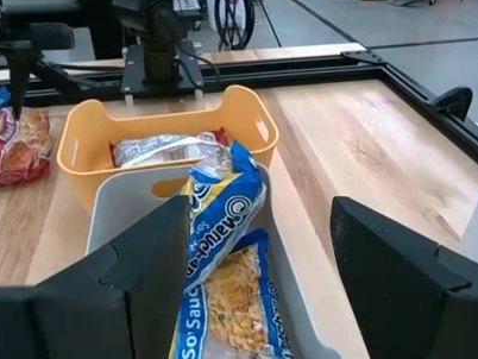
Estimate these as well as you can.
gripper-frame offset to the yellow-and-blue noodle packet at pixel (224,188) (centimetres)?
1.0 cm to the left, 4.8 cm down, 11.0 cm forward.
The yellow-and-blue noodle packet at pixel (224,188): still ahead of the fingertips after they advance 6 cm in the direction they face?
Yes.
